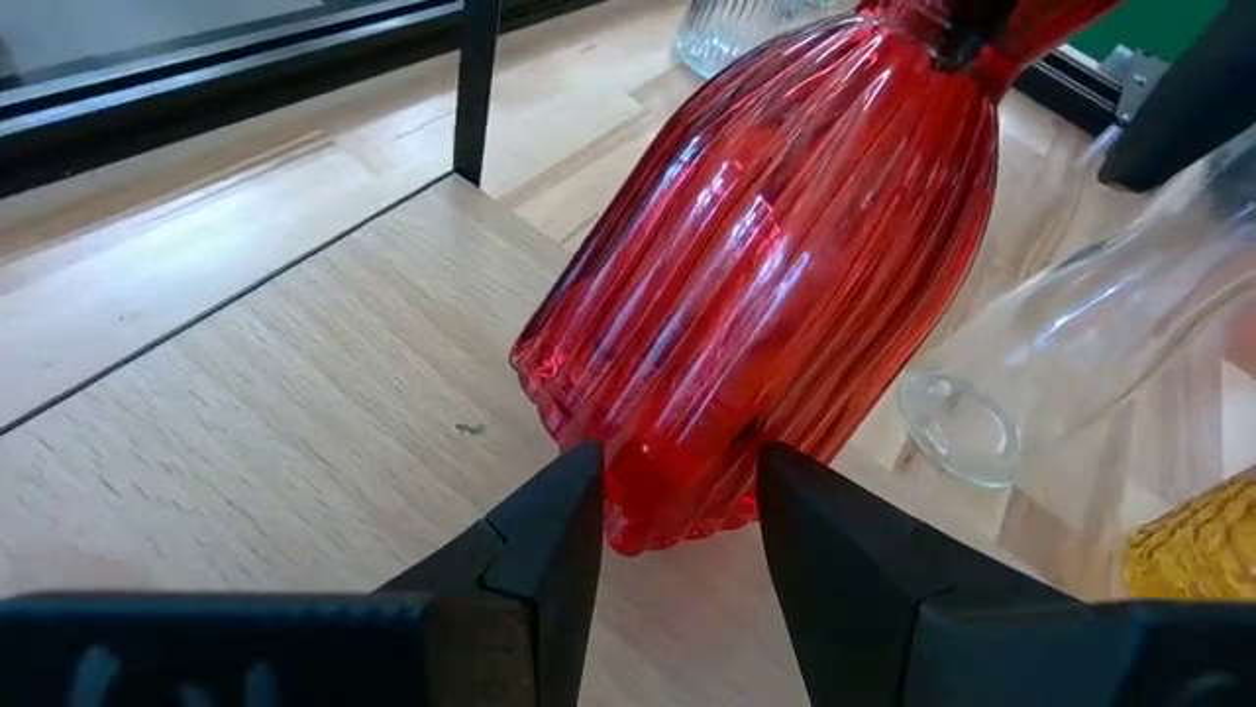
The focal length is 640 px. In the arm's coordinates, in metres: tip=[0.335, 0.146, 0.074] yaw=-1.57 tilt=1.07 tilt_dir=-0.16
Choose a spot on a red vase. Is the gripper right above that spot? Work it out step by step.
Red vase: pixel (748, 301)
Going straight down, the gripper lands at: (690, 470)
Gap right in the picture ≈ 0.000 m
Gap up in the picture ≈ 0.013 m
Picture right, in the arm's axes = (cos(yaw), sin(yaw)) = (cos(-1.57), sin(-1.57)) = (0.001, -1.000)
Picture up, in the arm's axes = (-sin(yaw), cos(yaw)) = (1.000, 0.001)
Move = gap right * picture right + gap up * picture up = 0.000 * (0.001, -1.000) + 0.013 * (1.000, 0.001) = (0.013, 0.000) m
New position = tip + move = (0.335, 0.146) + (0.013, 0.000) = (0.348, 0.146) m
Length of the move = sqrt(0.013^2 + 0.000^2) = 0.013 m
Lined up (within 0.02 m)? 0.013 < 0.02, so yes
